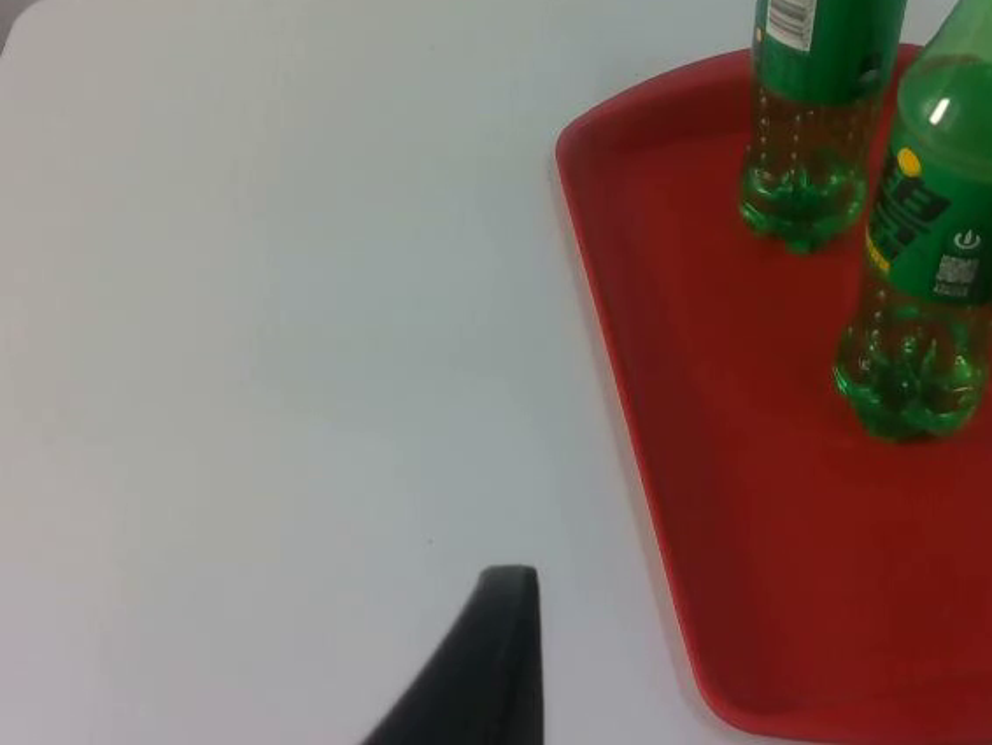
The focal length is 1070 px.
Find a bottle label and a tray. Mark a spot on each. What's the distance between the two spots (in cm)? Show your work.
Bottle label: at (828, 34), depth: about 43.5 cm
Tray: at (873, 591), depth: about 42.0 cm
Offset in the image plane: about 22.1 cm
Depth offset = 43.5 - 42.0 = 1.5 cm
Straight-line distance = sqrt(offset in the image plane^2 + depth offset^2) = sqrt(22.1^2 + 1.5^2) = 22.2 cm
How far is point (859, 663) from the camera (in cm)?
40.2
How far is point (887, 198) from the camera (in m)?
0.386
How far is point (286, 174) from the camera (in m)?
0.593
